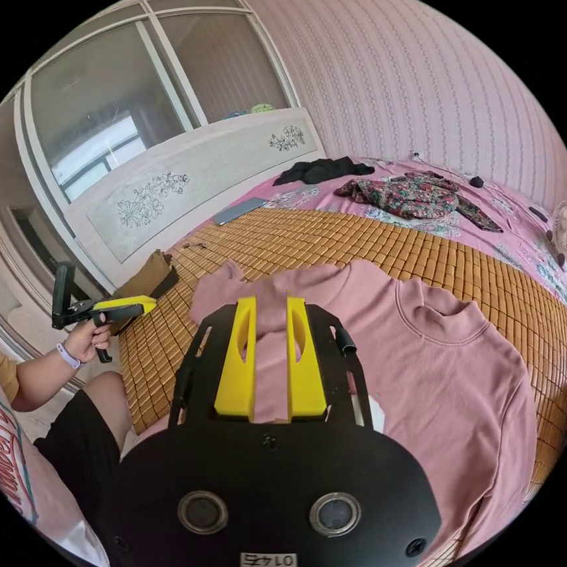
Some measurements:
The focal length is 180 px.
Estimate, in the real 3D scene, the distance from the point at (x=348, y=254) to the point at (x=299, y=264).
12.0cm
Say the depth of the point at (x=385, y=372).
22.5cm
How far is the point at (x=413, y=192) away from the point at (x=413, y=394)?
64.3cm
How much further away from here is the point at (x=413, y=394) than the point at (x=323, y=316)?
8.8cm
